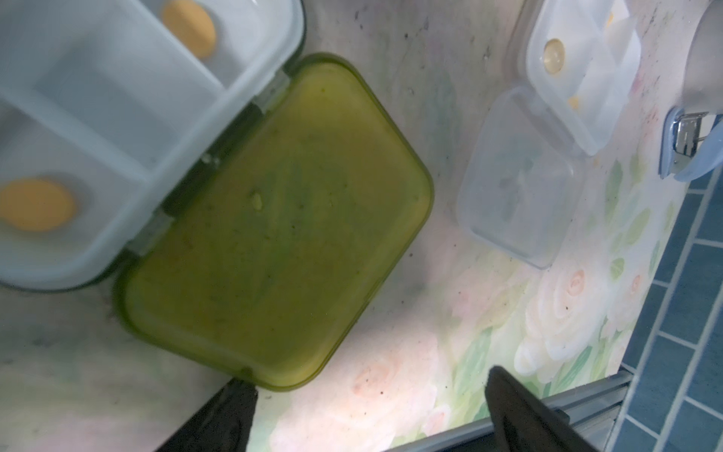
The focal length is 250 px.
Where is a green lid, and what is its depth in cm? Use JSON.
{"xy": [252, 287], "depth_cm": 9.1}
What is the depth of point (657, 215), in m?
0.29
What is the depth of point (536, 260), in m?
0.18
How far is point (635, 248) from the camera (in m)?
0.28
